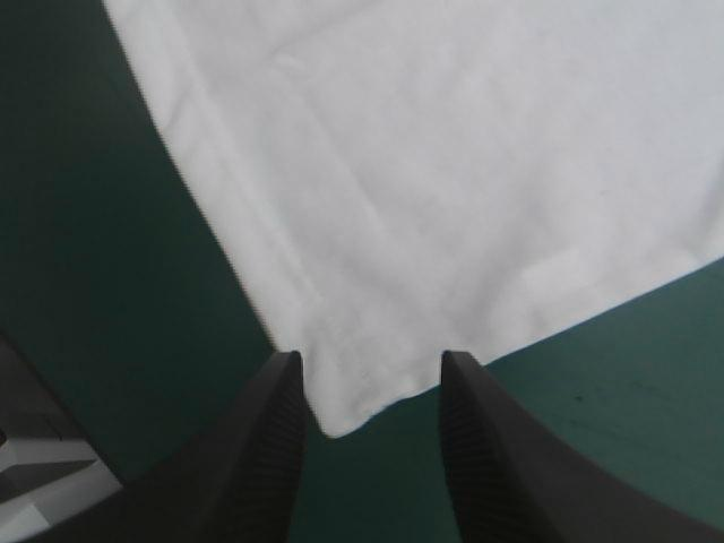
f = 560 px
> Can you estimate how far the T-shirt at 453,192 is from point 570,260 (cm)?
approx. 4.5 cm
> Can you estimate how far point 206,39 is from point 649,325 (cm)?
approx. 18.3 cm
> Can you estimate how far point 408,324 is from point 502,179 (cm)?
approx. 6.0 cm
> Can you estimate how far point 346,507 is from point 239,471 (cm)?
approx. 13.9 cm
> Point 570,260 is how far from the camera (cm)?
approx. 18.9 cm
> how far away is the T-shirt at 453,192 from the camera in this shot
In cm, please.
approx. 19.4 cm
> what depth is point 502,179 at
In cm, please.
approx. 19.3 cm
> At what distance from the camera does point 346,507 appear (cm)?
approx. 19.9 cm
